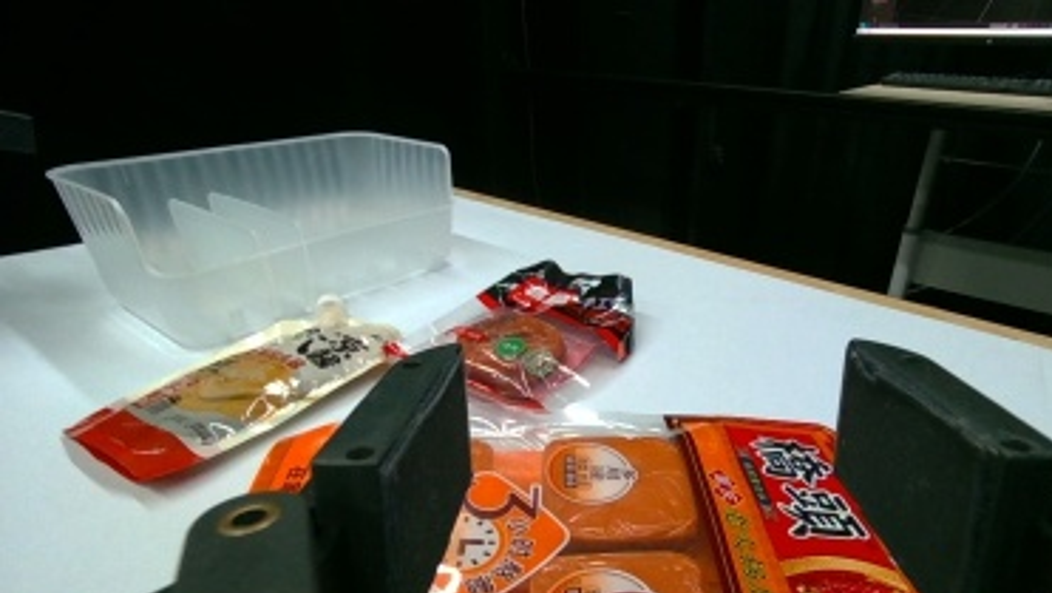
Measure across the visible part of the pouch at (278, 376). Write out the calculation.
Physical span ≈ 15.6 cm
Edge pixels: (100, 461), (385, 326)
Span in the image = √((385 - 100)² + (461 - 326)²) = 315 px
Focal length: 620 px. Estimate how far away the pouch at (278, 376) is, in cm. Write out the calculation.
Distance = focal length · physical span / span in the image = 620 · 15.6 / 315 = 30.7 cm
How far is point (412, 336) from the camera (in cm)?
39.5
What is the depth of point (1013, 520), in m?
0.07
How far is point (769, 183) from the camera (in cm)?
221.0
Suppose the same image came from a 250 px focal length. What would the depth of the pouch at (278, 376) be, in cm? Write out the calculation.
Distance = focal length · physical span / span in the image = 250 · 15.6 / 315 = 12.4 cm
